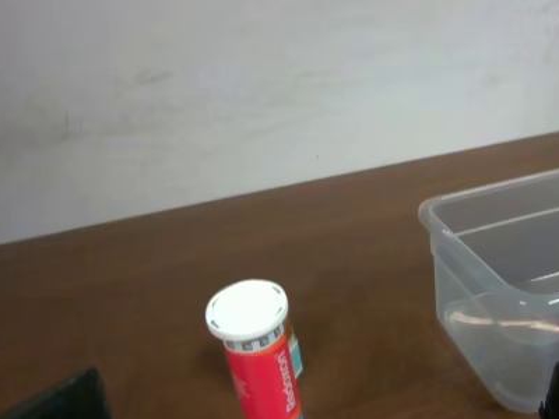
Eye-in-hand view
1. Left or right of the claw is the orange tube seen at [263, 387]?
left
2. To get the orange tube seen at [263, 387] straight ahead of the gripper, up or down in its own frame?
down
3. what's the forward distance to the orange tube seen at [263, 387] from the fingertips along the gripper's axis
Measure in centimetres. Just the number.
7.1
